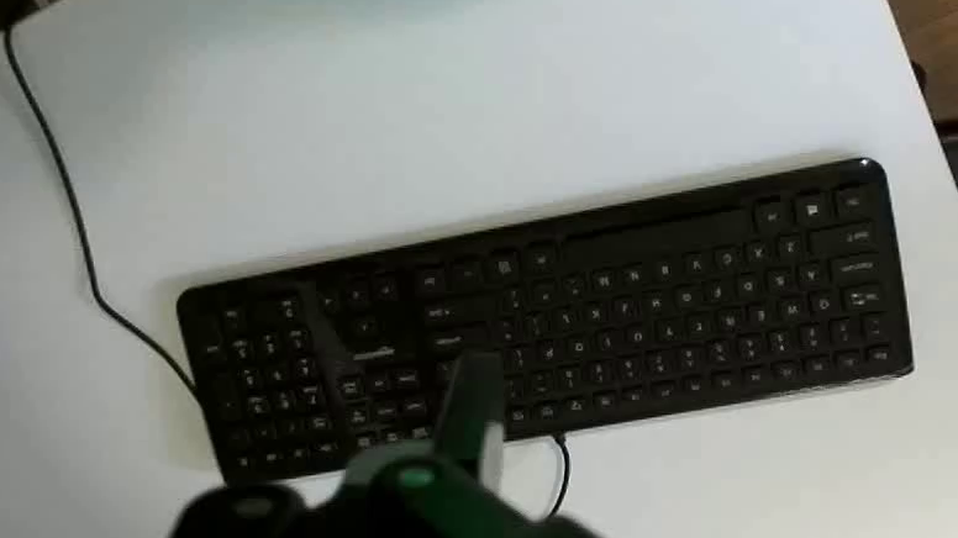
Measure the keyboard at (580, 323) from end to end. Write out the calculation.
Physical size ~ 45.0 cm
Opposite edges: (201, 397), (898, 263)
Size in the image = sqrt((898 - 201)**2 + (397 - 263)**2) = 710 px
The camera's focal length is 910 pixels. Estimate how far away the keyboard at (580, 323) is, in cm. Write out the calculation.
Distance from the camera = focal length * physical size / size in the image = 910 * 45.0 / 710 = 57.7 cm
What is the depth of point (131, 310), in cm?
60.4
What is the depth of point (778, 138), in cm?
54.2
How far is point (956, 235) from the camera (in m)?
0.549
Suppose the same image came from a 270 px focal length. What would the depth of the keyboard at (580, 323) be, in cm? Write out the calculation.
Distance from the camera = focal length * physical size / size in the image = 270 * 45.0 / 710 = 17.1 cm
